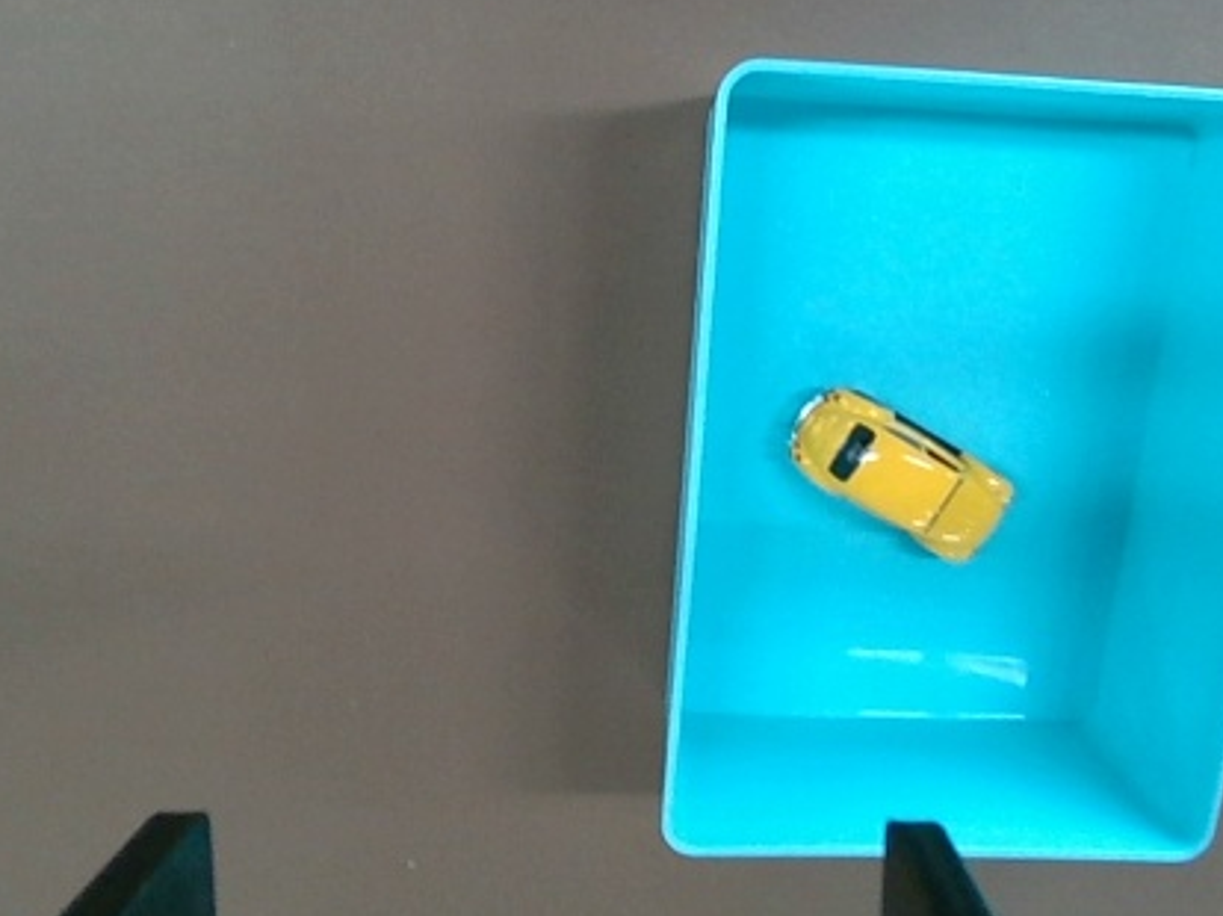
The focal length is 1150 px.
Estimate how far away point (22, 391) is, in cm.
50.9
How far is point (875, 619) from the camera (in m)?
0.56
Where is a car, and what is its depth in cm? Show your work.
Location: (858, 447)
Opposite edges: (799, 415), (996, 528)
Apparent size = sqrt((996 - 799)**2 + (528 - 415)**2) = 227 px
True size ~ 10.4 cm
Depth = focal length * true size / apparent size = 1150 * 10.4 / 227 = 52.7 cm
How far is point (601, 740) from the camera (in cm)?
56.9
